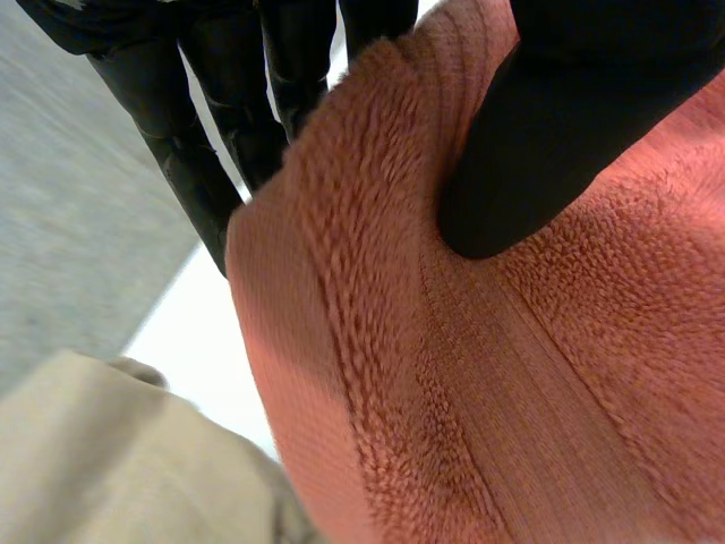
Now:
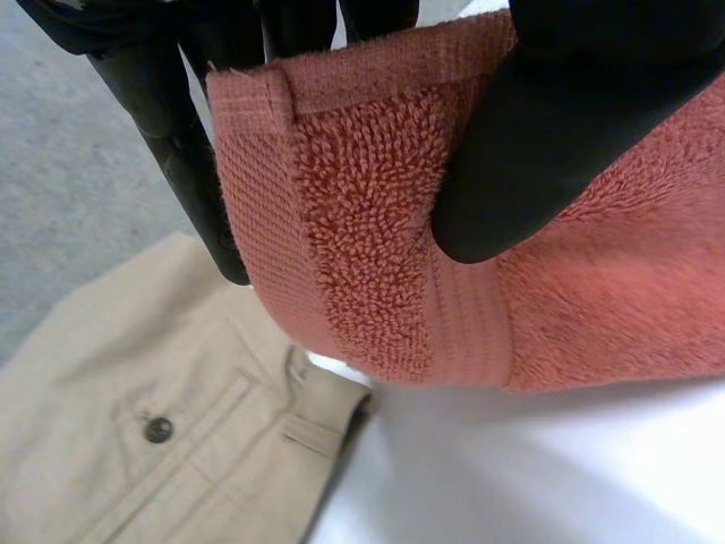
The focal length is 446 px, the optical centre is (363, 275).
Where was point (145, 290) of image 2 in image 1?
[19, 467]
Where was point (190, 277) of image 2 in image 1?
[95, 422]
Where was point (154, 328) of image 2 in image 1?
[44, 531]
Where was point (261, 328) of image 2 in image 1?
[223, 484]
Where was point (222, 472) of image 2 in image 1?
out of view
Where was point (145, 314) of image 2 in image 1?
[24, 511]
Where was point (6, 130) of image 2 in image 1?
out of view
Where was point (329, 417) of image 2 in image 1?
out of view
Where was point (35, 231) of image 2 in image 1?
out of view
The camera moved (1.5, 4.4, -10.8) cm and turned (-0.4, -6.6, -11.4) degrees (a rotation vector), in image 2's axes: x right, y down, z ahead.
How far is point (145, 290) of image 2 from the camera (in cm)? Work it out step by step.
In image 1: (19, 467)
Lens distortion: small
Without the rotation = (19, 467) rotated by (0.4, 6.6, 11.4) degrees = (68, 387)
Parallax in y = 387 - 290 = 97 px
Pixels from centre = 387 - 275 = 112 px
Depth = (focal length × move down - pixels from centre × move ahead) / parallax = (446 × 4.4 - 112 × (-10.8)) / 97 = (1962.4 - (-1209.6)) / 97 = 3172 / 97 = 32.7 cm
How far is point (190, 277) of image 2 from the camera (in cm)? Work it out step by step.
In image 1: (95, 422)
Lens distortion: small
Without the rotation = (95, 422) rotated by (0.4, 6.6, 11.4) degrees = (139, 362)
Parallax in y = 362 - 277 = 85 px
Pixels from centre = 362 - 275 = 87 px
Depth = (focal length × move down - pixels from centre × move ahead) / parallax = (446 × 4.4 - 87 × (-10.8)) / 85 = (1962.4 - (-939.6)) / 85 = 2902 / 85 = 34.1 cm
